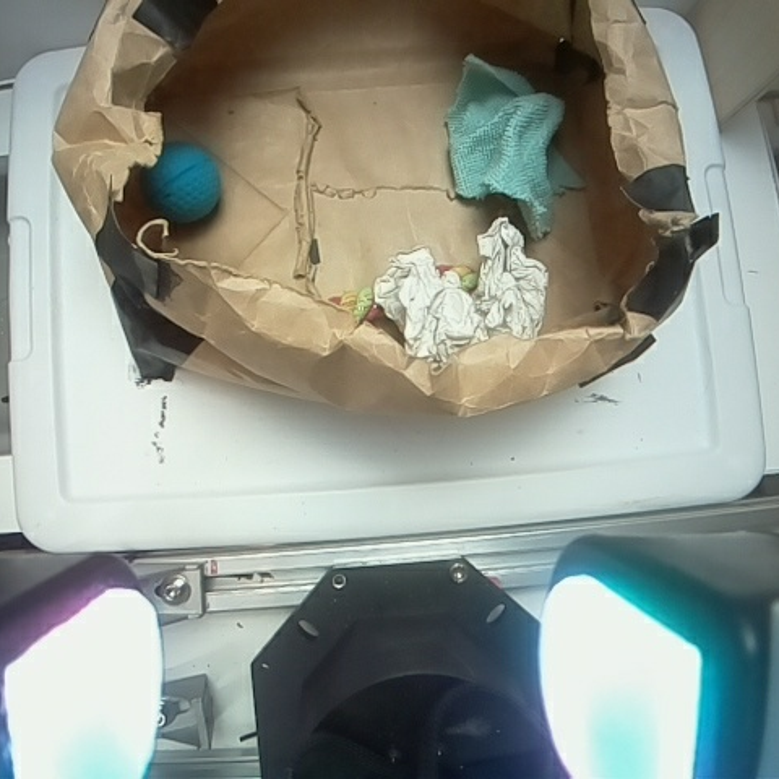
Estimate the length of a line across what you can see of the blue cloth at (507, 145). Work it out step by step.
Actual size: about 8.3 cm
Edge pixels: (448, 113), (580, 185)
Apparent size = sqrt((580 - 448)^2 + (185 - 113)^2) = 150 px
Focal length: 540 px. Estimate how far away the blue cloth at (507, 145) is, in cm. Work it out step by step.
Depth = focal length * actual size / apparent size = 540 * 8.3 / 150 = 29.9 cm
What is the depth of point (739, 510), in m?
0.295
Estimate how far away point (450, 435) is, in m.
0.296
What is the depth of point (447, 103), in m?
0.304
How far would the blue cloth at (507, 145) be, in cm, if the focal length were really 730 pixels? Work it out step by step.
Depth = focal length * actual size / apparent size = 730 * 8.3 / 150 = 40.4 cm
